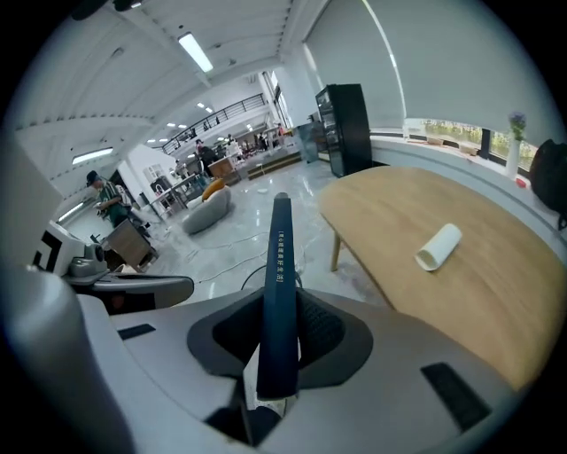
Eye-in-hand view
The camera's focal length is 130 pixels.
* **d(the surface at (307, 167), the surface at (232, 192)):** 1.68 m.
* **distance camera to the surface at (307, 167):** 2.48 m.
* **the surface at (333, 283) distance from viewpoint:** 0.62 m.
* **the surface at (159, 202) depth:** 3.52 m.
